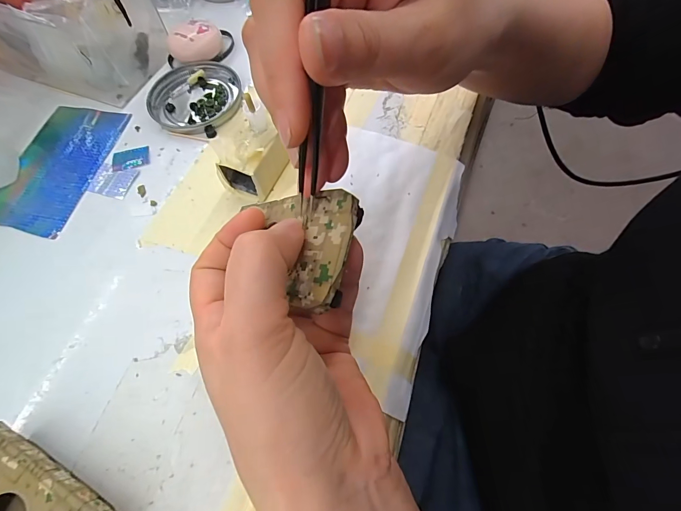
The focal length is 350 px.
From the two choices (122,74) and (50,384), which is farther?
(122,74)

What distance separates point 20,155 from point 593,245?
4.166 ft

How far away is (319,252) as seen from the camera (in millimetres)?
138

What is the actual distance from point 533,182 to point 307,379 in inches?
47.45

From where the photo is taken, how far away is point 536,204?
110.7 cm

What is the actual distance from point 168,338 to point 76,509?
0.088 metres

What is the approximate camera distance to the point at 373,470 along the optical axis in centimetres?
12.3

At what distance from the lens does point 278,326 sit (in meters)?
0.109

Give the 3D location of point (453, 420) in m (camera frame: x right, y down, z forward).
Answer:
(0.103, 0.149, 0.320)

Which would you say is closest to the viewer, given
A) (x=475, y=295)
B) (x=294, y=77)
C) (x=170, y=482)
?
(x=294, y=77)

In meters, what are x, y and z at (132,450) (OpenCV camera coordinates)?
(-0.114, 0.107, 0.193)

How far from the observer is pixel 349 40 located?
107mm

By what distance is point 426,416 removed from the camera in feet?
1.067

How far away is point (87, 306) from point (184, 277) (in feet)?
0.215

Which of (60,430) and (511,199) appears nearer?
(60,430)

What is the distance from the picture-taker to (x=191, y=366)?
210mm

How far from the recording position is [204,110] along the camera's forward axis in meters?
0.300

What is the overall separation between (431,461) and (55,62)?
0.467m

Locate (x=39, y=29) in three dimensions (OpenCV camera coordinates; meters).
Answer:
(-0.219, -0.164, 0.257)

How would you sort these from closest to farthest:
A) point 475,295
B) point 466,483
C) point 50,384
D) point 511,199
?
point 50,384 < point 466,483 < point 475,295 < point 511,199

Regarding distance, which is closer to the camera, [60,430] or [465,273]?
[60,430]

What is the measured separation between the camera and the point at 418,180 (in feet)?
0.846

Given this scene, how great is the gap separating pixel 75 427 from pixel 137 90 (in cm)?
27.5
